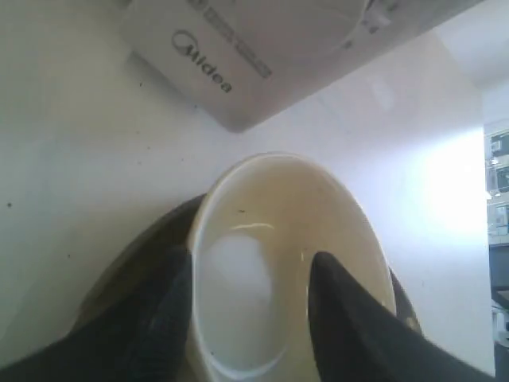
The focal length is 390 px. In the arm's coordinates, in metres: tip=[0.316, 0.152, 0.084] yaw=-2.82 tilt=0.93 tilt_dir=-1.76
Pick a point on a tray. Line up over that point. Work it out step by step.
Tray: pixel (131, 271)
Where the gripper would land: (146, 301)
Gap right in the picture ≈ -0.013 m
Gap up in the picture ≈ 0.011 m
Picture right, in the arm's axes = (cos(yaw), sin(yaw)) = (cos(-2.82), sin(-2.82)) = (-0.949, -0.316)
Picture up, in the arm's axes = (-sin(yaw), cos(yaw)) = (0.316, -0.949)
Move = gap right · picture right + gap up · picture up = -0.013 · (-0.949, -0.316) + 0.011 · (0.316, -0.949) = (0.016, -0.006) m
Goal = tip + move = (0.316, 0.152) + (0.016, -0.006) = (0.332, 0.146) m
Distance to move = √(0.016² + (-0.006)²) = 0.017 m
Lined up already (within 0.02 m)? 0.017 < 0.02, so yes
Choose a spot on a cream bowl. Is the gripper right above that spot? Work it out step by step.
Cream bowl: pixel (278, 207)
Where the gripper would land: (146, 301)
Gap right in the picture ≈ 0.062 m
Gap up in the picture ≈ 0.054 m
Picture right, in the arm's axes = (cos(yaw), sin(yaw)) = (cos(-2.82), sin(-2.82)) = (-0.949, -0.316)
Picture up, in the arm's axes = (-sin(yaw), cos(yaw)) = (0.316, -0.949)
Move = gap right · picture right + gap up · picture up = 0.062 · (-0.949, -0.316) + 0.054 · (0.316, -0.949) = (-0.042, -0.071) m
Goal = tip + move = (0.316, 0.152) + (-0.042, -0.071) = (0.274, 0.081) m
Distance to move = √((-0.042)² + (-0.071)²) = 0.082 m
Lined up (within 0.02 m)? 0.082 ≥ 0.02, so no
